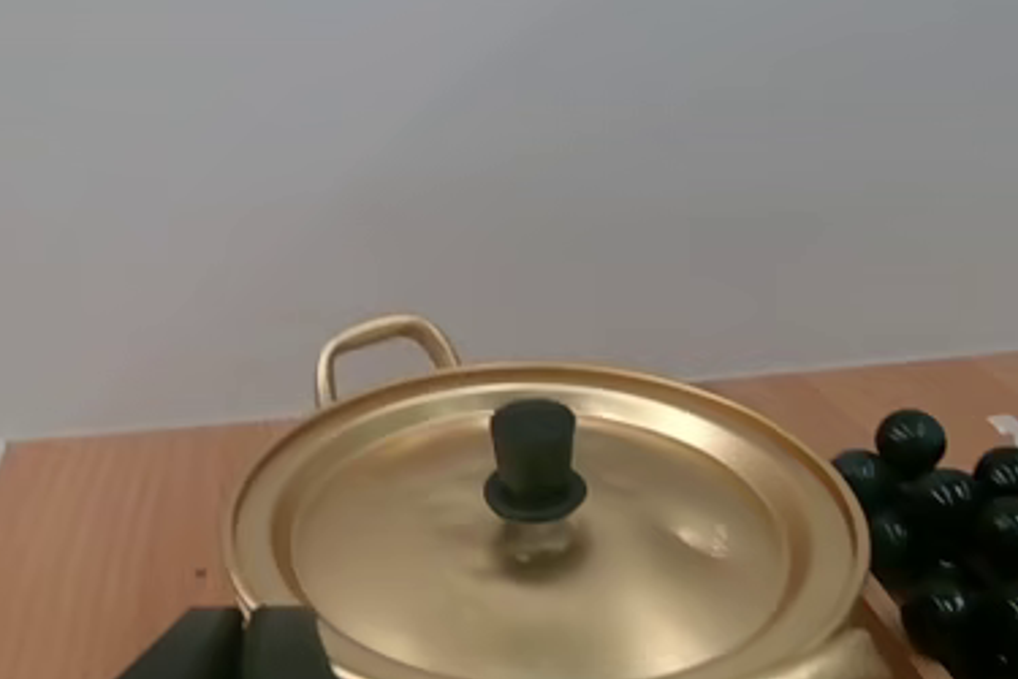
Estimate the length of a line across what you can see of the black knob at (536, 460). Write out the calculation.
Physical size ≈ 3.3 cm
Edge pixels: (536, 400), (536, 522)
Size in pixels = 522 - 400 = 122 px
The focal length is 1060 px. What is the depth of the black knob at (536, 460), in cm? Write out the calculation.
Distance from the camera = focal length * physical size / size in pixels = 1060 * 3.3 / 122 = 28.7 cm
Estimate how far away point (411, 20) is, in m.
0.42
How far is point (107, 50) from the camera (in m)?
0.42
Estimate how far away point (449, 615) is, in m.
0.25
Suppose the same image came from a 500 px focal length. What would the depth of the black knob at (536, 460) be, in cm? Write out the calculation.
Distance from the camera = focal length * physical size / size in pixels = 500 * 3.3 / 122 = 13.5 cm
